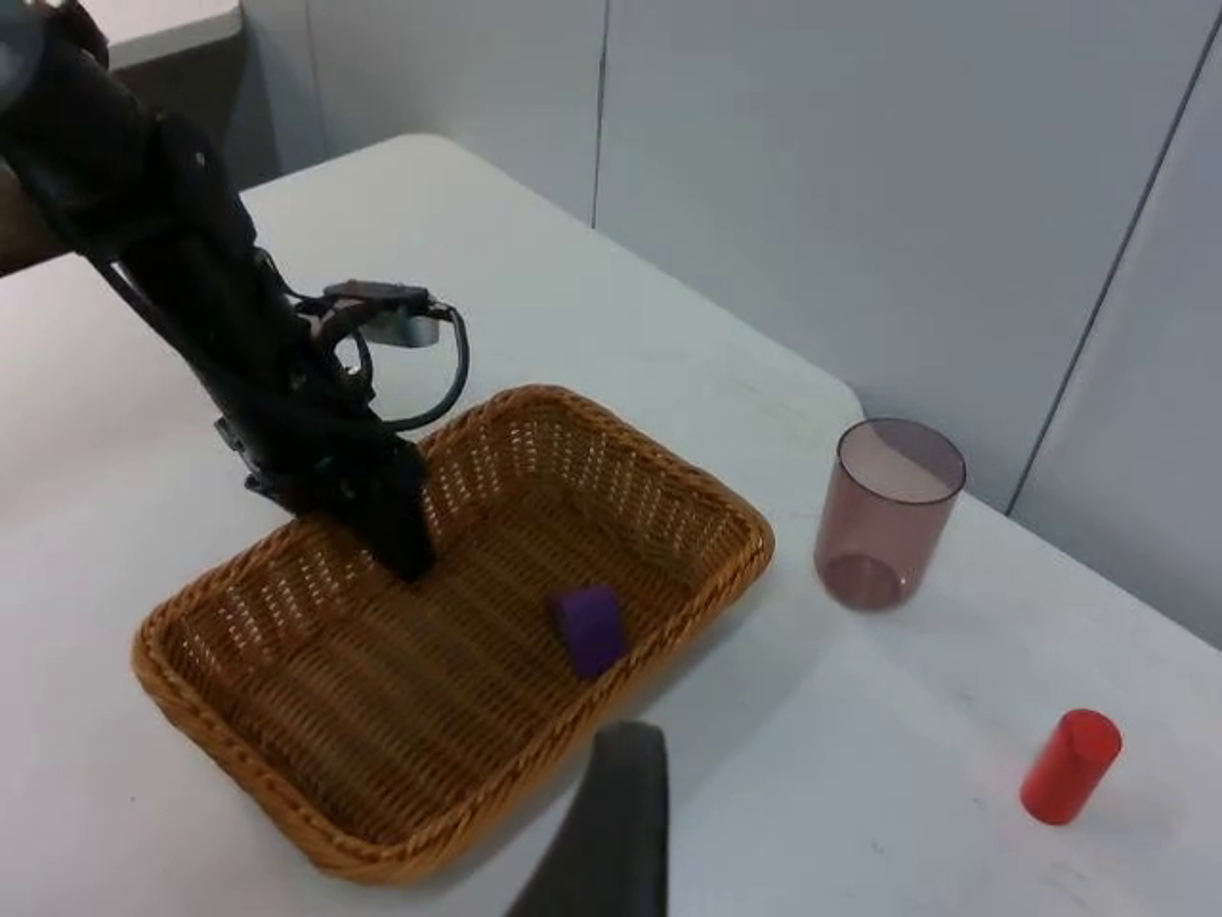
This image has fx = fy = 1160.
**To centre the cup in view, should the wrist camera pan left or right?**
right

**If you counted objects on each side of the photo's vertical midline, which side's count, right or left, would include the basket located at (388, 711)?**
left

